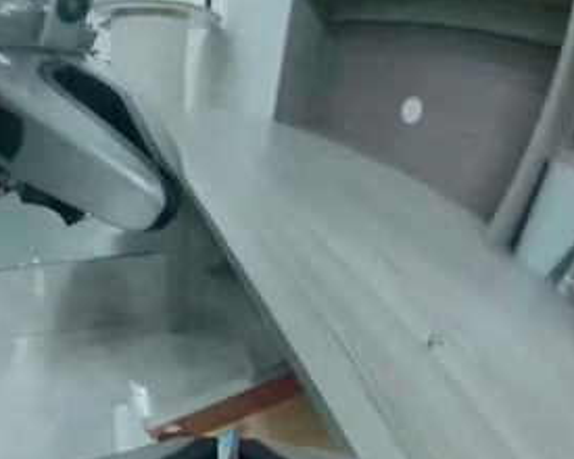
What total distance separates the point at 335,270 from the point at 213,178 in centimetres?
20.1

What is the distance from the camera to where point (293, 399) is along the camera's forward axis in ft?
0.902

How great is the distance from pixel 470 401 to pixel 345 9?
824 millimetres

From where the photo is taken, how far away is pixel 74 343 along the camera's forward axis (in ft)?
2.793

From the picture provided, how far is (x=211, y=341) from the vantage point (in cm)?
102.2

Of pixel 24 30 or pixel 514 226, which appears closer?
pixel 24 30

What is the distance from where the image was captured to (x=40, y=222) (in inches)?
35.26

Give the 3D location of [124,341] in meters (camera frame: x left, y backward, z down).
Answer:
(0.545, -0.920, 0.370)

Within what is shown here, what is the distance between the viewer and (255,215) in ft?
1.003

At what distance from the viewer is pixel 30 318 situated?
2.560 feet

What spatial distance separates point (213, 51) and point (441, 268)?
5.299ft

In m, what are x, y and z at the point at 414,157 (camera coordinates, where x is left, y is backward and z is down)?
(-0.250, -0.618, -0.144)

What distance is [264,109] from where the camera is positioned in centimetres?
110.2

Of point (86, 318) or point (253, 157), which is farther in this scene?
point (86, 318)

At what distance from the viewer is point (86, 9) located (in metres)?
0.124

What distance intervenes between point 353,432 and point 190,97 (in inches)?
81.95

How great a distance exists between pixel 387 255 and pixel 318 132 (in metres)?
0.561

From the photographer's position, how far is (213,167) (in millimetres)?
409

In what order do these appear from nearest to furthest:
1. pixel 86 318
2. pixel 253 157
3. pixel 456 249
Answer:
pixel 456 249 → pixel 253 157 → pixel 86 318

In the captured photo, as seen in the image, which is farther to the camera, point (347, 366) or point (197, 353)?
point (197, 353)

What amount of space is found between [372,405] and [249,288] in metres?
0.113

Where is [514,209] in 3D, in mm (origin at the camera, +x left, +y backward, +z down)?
(-286, -367, -32)

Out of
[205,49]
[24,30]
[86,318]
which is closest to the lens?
[24,30]
